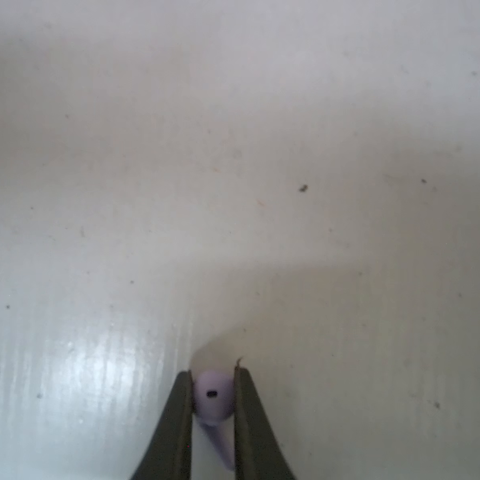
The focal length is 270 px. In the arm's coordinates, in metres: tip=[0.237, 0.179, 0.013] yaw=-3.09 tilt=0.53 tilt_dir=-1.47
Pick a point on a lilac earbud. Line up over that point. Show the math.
Lilac earbud: at (211, 395)
Spot straight below the gripper: (209, 386)
Offset right in the image: about 0.000 m
Offset up in the image: about -0.001 m
Image right, in the arm's axes = (cos(yaw), sin(yaw)) = (cos(-3.09), sin(-3.09)) = (-0.999, -0.052)
Image up, in the arm's axes = (-sin(yaw), cos(yaw)) = (0.052, -0.999)
Move = offset right * image right + offset up * image up = 0.000 * (-0.999, -0.052) + (-0.001) * (0.052, -0.999) = (0.000, 0.001) m
New position = tip + move = (0.237, 0.179) + (0.000, 0.001) = (0.237, 0.180) m
Length of the move = sqrt(0.000^2 + 0.001^2) = 0.001 m
Lined up before the move (within 0.02 m)? 0.001 < 0.02, so yes
